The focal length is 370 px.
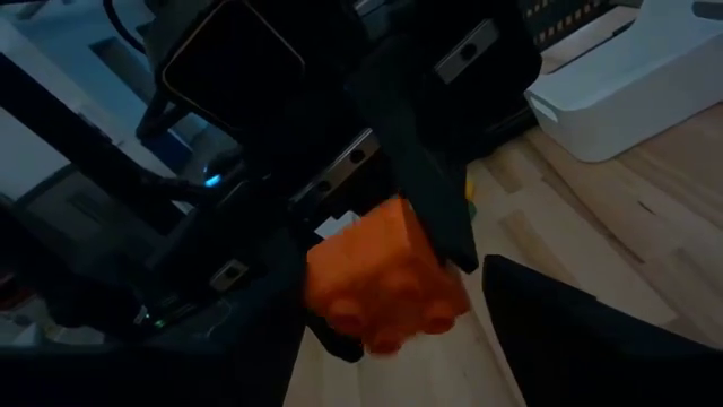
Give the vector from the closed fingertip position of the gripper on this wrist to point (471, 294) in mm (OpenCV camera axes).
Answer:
(99, 73, 268)

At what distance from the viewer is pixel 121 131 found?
4.216 m

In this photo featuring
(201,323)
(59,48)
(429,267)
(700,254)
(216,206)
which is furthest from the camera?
(59,48)

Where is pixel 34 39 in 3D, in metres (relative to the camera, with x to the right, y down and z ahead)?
(-3.511, -1.761, 3.863)

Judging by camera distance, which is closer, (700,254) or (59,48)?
(700,254)

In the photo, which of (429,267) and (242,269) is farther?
(242,269)

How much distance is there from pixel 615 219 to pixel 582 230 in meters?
0.030

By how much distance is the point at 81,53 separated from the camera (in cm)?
415.7

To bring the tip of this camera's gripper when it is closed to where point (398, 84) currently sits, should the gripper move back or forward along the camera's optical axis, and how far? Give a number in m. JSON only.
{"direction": "forward", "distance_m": 0.019}

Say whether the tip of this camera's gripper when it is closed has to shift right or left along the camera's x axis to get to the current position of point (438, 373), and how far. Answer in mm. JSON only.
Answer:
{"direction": "right", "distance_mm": 57}

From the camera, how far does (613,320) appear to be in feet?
0.218

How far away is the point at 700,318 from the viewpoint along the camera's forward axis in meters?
0.261

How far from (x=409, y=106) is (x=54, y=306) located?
750 millimetres

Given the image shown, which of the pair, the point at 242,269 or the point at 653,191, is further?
the point at 653,191

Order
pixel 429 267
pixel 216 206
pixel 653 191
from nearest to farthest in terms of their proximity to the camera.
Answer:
pixel 429 267
pixel 216 206
pixel 653 191

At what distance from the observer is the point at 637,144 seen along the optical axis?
0.394 metres

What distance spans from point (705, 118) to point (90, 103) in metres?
5.179

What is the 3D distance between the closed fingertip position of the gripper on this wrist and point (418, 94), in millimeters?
65

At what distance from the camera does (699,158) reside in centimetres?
34.6

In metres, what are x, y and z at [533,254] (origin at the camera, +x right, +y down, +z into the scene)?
(0.170, 0.050, 0.370)

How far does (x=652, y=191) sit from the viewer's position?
34.9 cm

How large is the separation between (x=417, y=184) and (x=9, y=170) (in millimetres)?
4455

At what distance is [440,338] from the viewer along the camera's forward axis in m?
0.362

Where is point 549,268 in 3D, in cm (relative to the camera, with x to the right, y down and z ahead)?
(17.7, 6.1, 35.1)

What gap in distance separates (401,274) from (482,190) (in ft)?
1.377

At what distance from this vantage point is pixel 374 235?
0.305 feet
